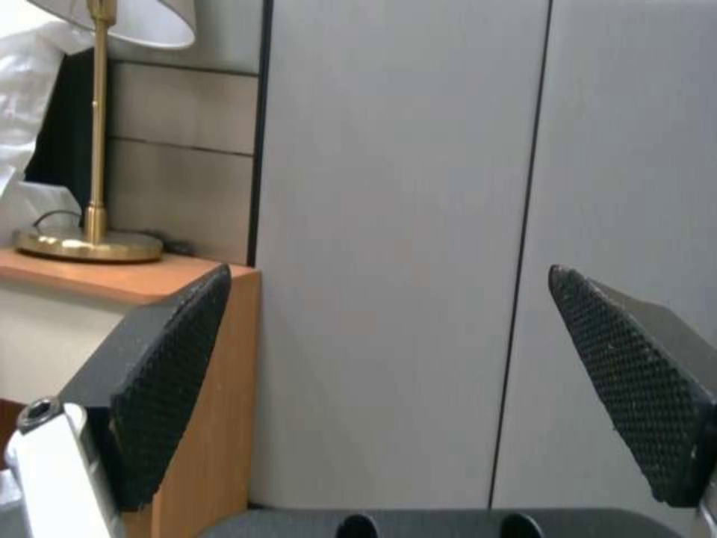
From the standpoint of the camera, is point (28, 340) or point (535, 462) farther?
point (535, 462)

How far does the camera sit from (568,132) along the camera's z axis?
2.018ft

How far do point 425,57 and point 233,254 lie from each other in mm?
487

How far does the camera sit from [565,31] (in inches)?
23.53

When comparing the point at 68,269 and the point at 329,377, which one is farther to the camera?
the point at 329,377

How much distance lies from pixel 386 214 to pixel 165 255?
0.463 meters

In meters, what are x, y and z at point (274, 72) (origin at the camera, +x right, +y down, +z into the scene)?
(-0.167, -0.294, 0.716)

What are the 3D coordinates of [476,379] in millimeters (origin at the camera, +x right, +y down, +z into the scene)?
(228, 159, 703)

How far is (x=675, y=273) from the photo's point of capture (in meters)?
0.606

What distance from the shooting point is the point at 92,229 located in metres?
0.632

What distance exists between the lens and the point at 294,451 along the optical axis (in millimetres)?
810

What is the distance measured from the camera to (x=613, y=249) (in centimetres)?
62.2

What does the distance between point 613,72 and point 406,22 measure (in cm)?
34.9

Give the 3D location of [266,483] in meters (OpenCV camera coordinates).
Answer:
(-0.214, 0.369, 0.837)

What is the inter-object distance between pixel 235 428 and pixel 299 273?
270 mm

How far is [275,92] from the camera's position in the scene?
720 millimetres

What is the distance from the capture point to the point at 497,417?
2.306ft

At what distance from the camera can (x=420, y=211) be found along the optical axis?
2.255ft

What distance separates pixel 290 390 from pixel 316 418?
72mm

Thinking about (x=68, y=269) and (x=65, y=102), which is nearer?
(x=68, y=269)

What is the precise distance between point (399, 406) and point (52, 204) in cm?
73.8
